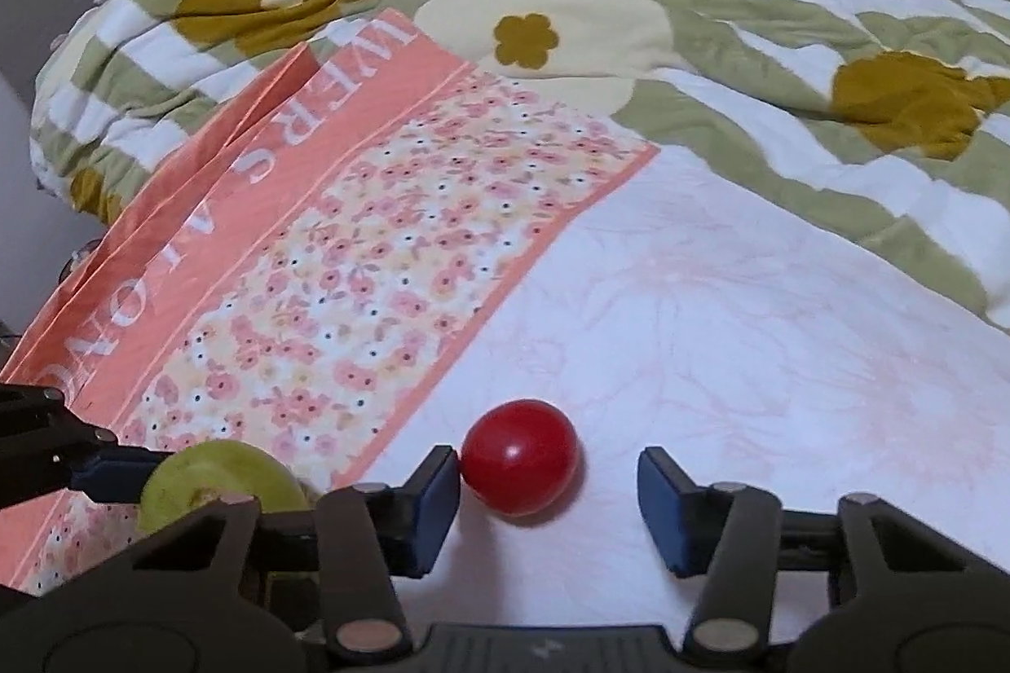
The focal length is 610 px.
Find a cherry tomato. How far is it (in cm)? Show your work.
Pixel: (522, 453)
Edge pixels: (479, 497), (563, 414)
Size in the image = √((563 − 479)² + (497 − 414)²) = 118 px
Real size ≈ 2.9 cm
Depth = focal length × real size / size in the image = 610 × 2.9 / 118 = 15.0 cm
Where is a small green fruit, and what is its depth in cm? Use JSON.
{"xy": [196, 475], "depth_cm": 14.3}
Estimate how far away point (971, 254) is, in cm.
34.6
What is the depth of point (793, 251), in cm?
21.5
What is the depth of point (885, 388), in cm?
17.0
